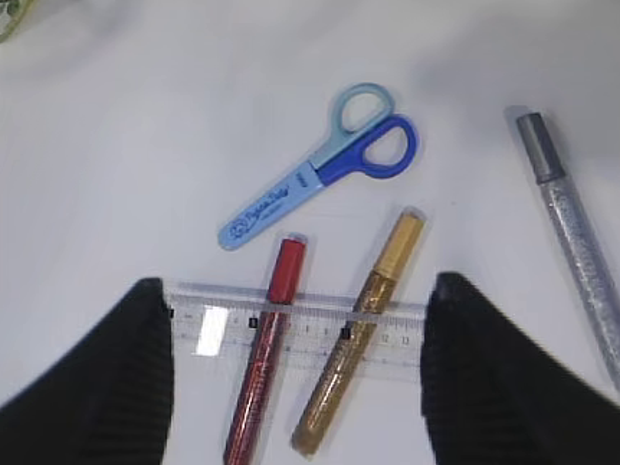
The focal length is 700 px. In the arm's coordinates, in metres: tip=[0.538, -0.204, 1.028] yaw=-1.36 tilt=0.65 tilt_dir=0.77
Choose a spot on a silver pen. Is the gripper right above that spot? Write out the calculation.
Silver pen: at (581, 252)
Where the gripper would land: (471, 248)
Gap right in the picture ~ 0.050 m
Gap up in the picture ~ 0.000 m
Picture right, in the arm's axes = (cos(yaw), sin(yaw)) = (cos(-1.36), sin(-1.36)) = (0.209, -0.978)
Picture up, in the arm's axes = (-sin(yaw), cos(yaw)) = (0.978, 0.209)
Move = gap right * picture right + gap up * picture up = 0.050 * (0.209, -0.978) + 0.000 * (0.978, 0.209) = (0.010, -0.049) m
Target = tip + move = (0.538, -0.204) + (0.010, -0.049) = (0.548, -0.253) m
Distance to move = sqrt(0.010**2 + (-0.049)**2) = 0.050 m
Lined up (within 0.02 m)? 0.050 >= 0.02, so no
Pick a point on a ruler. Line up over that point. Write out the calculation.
Ruler: at (215, 317)
Where the gripper would land: (471, 248)
Gap right in the picture ~ -0.136 m
Gap up in the picture ~ -0.036 m
Picture right, in the arm's axes = (cos(yaw), sin(yaw)) = (cos(-1.36), sin(-1.36)) = (0.209, -0.978)
Picture up, in the arm's axes = (-sin(yaw), cos(yaw)) = (0.978, 0.209)
Move = gap right * picture right + gap up * picture up = -0.136 * (0.209, -0.978) + (-0.036) * (0.978, 0.209) = (-0.064, 0.125) m
Target = tip + move = (0.538, -0.204) + (-0.064, 0.125) = (0.474, -0.079) m
Distance to move = sqrt((-0.064)**2 + 0.125**2) = 0.140 m
Lined up to begin with (within 0.02 m)? 0.140 >= 0.02, so no
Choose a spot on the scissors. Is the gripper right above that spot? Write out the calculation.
Scissors: at (343, 156)
Where the gripper would land: (471, 248)
Gap right in the picture ~ -0.063 m
Gap up in the picture ~ 0.048 m
Picture right, in the arm's axes = (cos(yaw), sin(yaw)) = (cos(-1.36), sin(-1.36)) = (0.209, -0.978)
Picture up, in the arm's axes = (-sin(yaw), cos(yaw)) = (0.978, 0.209)
Move = gap right * picture right + gap up * picture up = -0.063 * (0.209, -0.978) + 0.048 * (0.978, 0.209) = (0.034, 0.072) m
Target = tip + move = (0.538, -0.204) + (0.034, 0.072) = (0.572, -0.132) m
Distance to move = sqrt(0.034**2 + 0.072**2) = 0.080 m
Lined up (within 0.02 m)? 0.080 >= 0.02, so no
